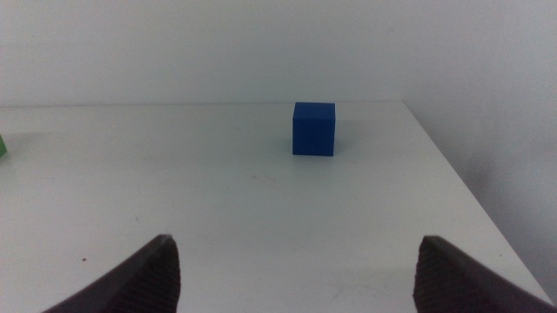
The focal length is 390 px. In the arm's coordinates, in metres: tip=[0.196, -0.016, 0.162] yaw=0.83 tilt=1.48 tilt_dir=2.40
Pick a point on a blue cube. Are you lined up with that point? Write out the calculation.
Blue cube: at (314, 114)
Going straight down, the gripper lands: below the picture
Gap right in the picture ≈ 0.035 m
Gap up in the picture ≈ 0.354 m
Picture right, in the arm's axes = (cos(yaw), sin(yaw)) = (cos(0.83), sin(0.83)) = (0.675, 0.738)
Picture up, in the arm's axes = (-sin(yaw), cos(yaw)) = (-0.738, 0.675)
Move = gap right · picture right + gap up · picture up = 0.035 · (0.675, 0.738) + 0.354 · (-0.738, 0.675) = (-0.238, 0.265) m
Target = tip + move = (0.196, -0.016) + (-0.238, 0.265) = (-0.042, 0.249) m
Length of the move = √((-0.238)² + 0.265²) = 0.356 m
Lined up (within 0.02 m)? 0.356 ≥ 0.02, so no
